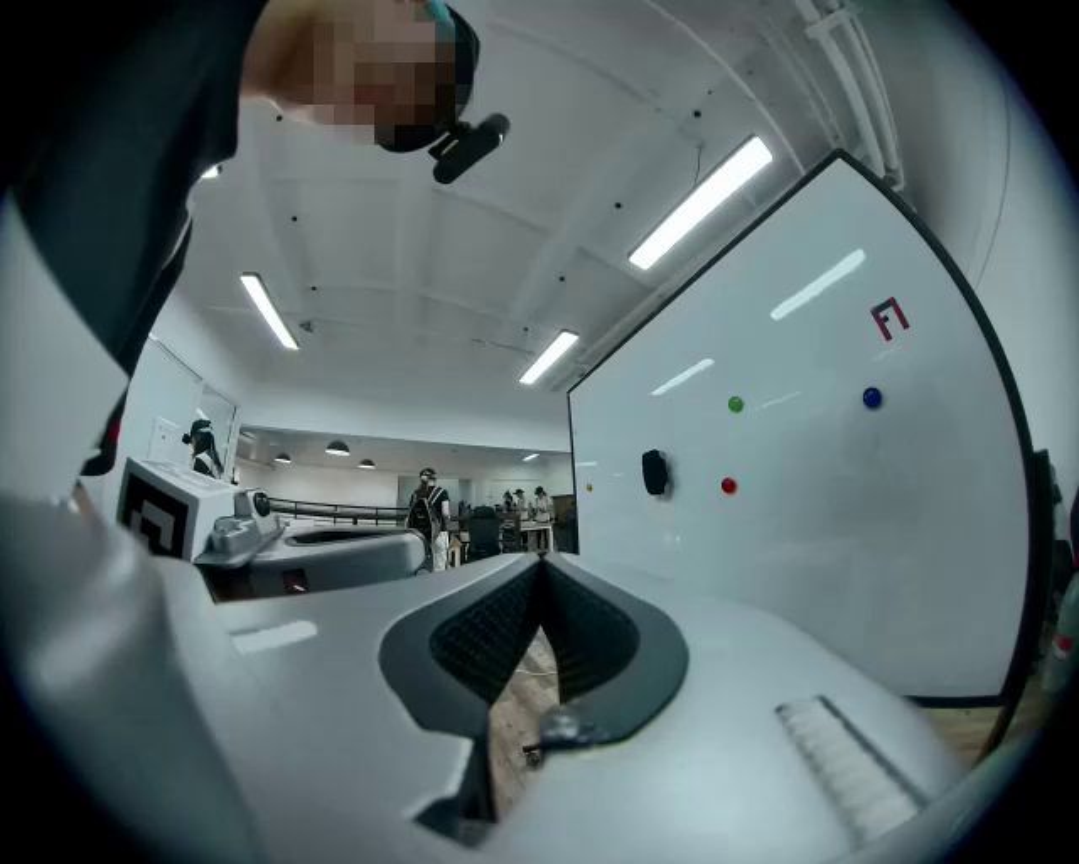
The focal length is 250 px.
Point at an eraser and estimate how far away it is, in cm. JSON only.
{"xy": [656, 473], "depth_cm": 59.9}
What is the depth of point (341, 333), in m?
3.265
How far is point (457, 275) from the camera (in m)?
2.751
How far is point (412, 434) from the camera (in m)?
4.165
